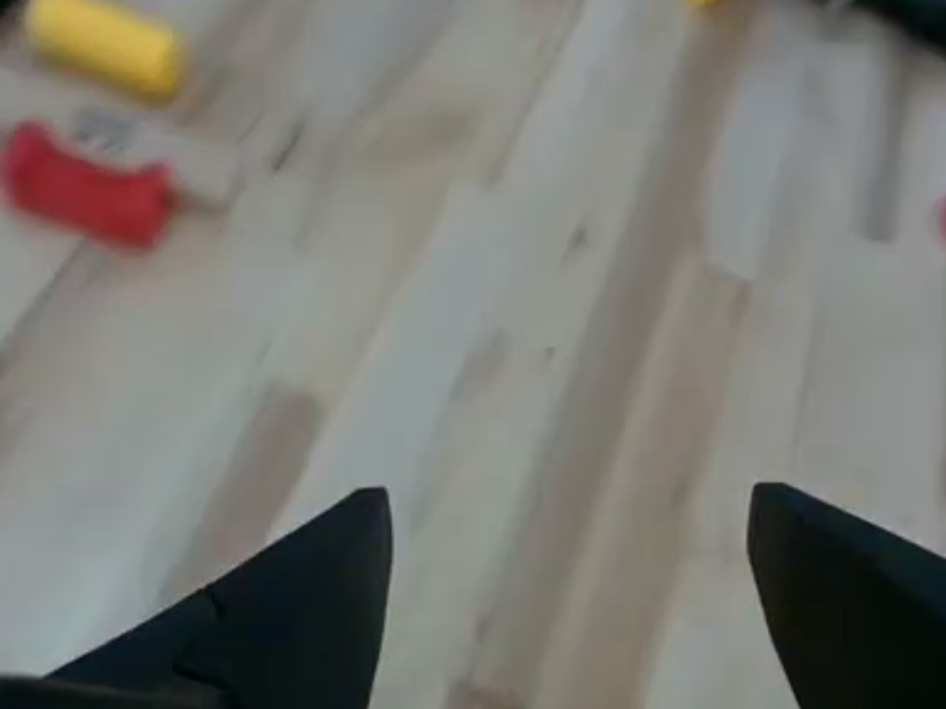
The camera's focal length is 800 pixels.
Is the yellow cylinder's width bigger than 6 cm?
nope
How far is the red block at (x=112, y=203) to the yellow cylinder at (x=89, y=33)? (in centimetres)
8.6
